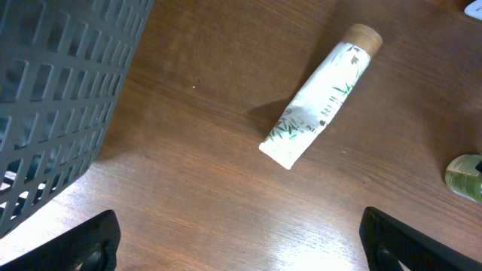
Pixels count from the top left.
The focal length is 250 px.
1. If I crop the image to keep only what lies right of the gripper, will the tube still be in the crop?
Yes
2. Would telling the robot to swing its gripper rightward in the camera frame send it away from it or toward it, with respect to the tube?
Toward it
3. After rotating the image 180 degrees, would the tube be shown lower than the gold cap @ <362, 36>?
No
